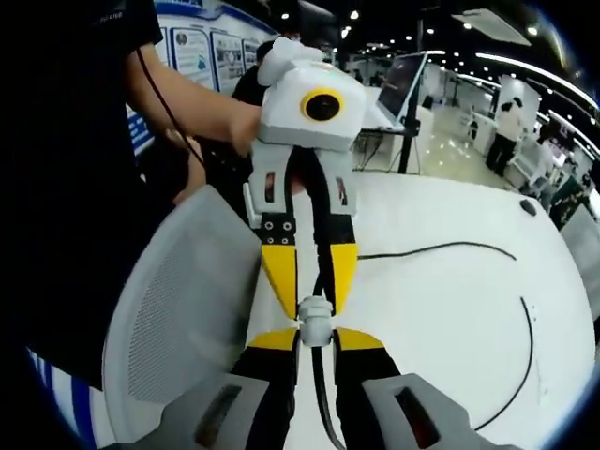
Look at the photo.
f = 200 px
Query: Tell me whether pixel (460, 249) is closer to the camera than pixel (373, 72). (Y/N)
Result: Y
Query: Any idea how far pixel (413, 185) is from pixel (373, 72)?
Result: about 194.1 inches
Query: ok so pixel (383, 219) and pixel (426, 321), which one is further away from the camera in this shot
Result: pixel (383, 219)
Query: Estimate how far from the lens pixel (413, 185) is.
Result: about 19.9 inches
